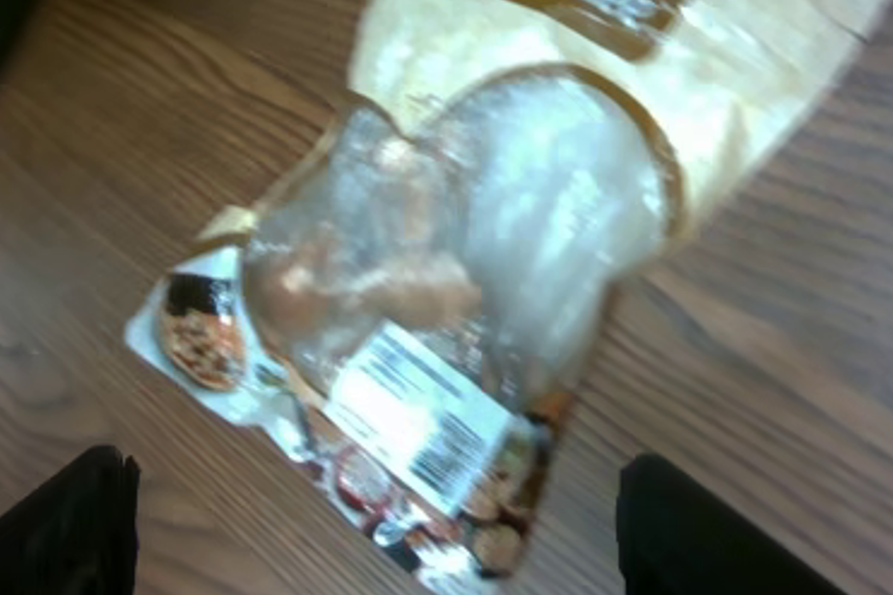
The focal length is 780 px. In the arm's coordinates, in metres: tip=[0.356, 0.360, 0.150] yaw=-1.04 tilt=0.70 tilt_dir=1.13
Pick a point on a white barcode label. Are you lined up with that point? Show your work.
White barcode label: at (407, 405)
Spot straight below the gripper: (619, 388)
Offset right in the picture: about -0.057 m
Offset up in the picture: about -0.006 m
Picture right, in the arm's axes = (cos(yaw), sin(yaw)) = (cos(-1.04), sin(-1.04)) = (0.506, -0.862)
Picture up, in the arm's axes = (-sin(yaw), cos(yaw)) = (0.862, 0.506)
Move = offset right * picture right + offset up * picture up = -0.057 * (0.506, -0.862) + (-0.006) * (0.862, 0.506) = (-0.034, 0.046) m
Target = tip + move = (0.356, 0.360) + (-0.034, 0.046) = (0.322, 0.406) m
Length of the move = sqrt((-0.034)^2 + 0.046^2) = 0.057 m
Lined up (within 0.02 m)? 0.057 >= 0.02, so no
